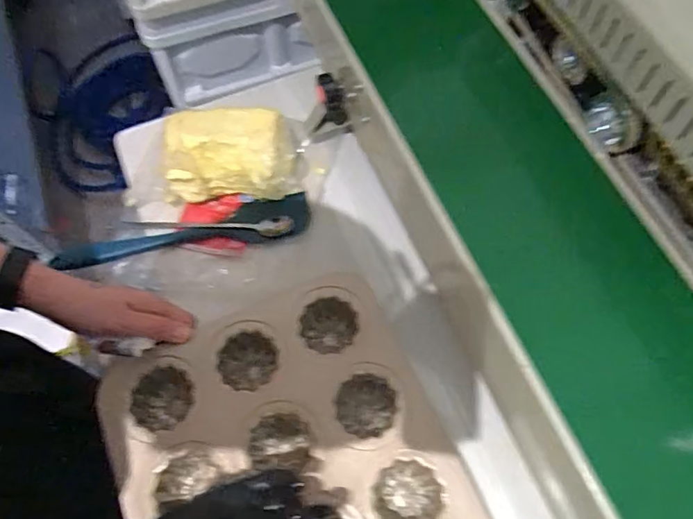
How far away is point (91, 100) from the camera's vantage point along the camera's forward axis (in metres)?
1.578

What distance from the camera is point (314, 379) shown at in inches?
17.95

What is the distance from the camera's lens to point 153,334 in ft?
1.486

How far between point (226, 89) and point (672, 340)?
723 millimetres

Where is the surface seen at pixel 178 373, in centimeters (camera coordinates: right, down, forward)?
(-14.7, 10.0, 46.0)

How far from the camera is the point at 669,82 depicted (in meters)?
0.341

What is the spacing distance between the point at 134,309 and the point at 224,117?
0.728 feet

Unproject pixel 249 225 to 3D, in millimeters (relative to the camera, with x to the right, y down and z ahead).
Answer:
(-102, -36, 553)

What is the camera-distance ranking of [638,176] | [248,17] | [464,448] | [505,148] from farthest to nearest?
[505,148] > [248,17] > [464,448] > [638,176]

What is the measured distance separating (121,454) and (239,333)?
134 millimetres

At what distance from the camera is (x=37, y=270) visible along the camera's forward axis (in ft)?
1.400

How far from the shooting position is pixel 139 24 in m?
0.656

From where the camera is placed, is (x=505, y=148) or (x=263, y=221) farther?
(x=505, y=148)

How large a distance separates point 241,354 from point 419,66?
54.5cm

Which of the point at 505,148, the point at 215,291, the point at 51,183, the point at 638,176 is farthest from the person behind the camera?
the point at 51,183

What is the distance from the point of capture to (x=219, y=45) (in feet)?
2.377

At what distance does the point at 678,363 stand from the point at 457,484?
43.0 centimetres

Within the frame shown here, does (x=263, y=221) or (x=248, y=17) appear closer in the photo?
(x=263, y=221)

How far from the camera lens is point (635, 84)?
37.6 centimetres

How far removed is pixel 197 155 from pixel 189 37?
24.7 centimetres

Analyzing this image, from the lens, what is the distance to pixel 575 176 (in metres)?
0.736

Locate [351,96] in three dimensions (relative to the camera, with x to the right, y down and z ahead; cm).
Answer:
(0.5, -15.6, 50.5)

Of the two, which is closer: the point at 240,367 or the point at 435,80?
the point at 240,367
